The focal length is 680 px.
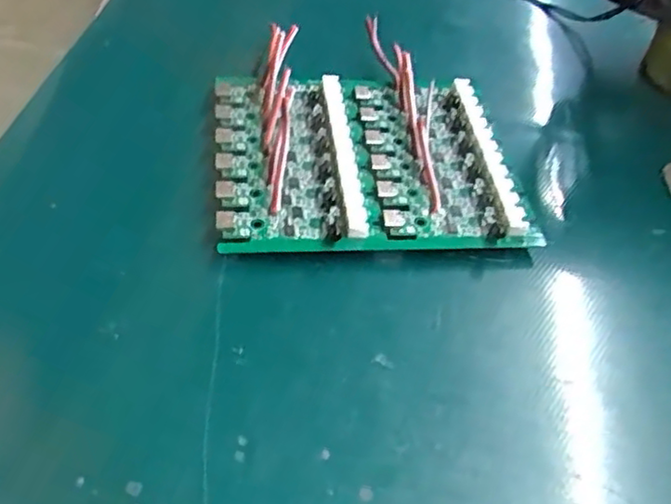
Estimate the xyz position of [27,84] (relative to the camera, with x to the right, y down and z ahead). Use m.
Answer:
(-0.649, -0.353, 1.436)

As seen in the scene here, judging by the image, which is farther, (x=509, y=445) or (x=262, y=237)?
(x=262, y=237)

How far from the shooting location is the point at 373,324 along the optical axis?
0.238 m

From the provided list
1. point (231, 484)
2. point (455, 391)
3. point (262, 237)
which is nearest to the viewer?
point (231, 484)

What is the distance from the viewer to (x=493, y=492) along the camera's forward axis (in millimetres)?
202

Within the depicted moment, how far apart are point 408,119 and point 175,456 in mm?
176

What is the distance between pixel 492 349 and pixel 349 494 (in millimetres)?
71

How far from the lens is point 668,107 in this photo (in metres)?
0.354

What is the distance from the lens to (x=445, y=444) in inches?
8.32

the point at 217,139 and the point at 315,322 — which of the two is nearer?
the point at 315,322

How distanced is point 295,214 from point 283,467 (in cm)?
9.8

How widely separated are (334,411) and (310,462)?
1.8cm

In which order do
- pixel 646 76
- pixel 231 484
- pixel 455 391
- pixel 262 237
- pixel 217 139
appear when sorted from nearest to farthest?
pixel 231 484 < pixel 455 391 < pixel 262 237 < pixel 217 139 < pixel 646 76

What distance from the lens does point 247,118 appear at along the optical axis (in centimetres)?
29.5

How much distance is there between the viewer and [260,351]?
22.8 centimetres

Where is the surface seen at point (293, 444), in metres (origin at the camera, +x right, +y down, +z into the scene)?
(-0.013, 0.058, 0.207)

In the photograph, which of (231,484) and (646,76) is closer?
(231,484)

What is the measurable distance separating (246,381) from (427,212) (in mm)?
97

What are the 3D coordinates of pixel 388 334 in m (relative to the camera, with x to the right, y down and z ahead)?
(0.018, 0.028, 0.236)

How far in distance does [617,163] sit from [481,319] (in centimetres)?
19.7

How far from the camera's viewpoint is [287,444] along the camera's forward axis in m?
0.207

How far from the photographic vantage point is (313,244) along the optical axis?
0.825 ft

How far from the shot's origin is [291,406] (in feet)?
0.705
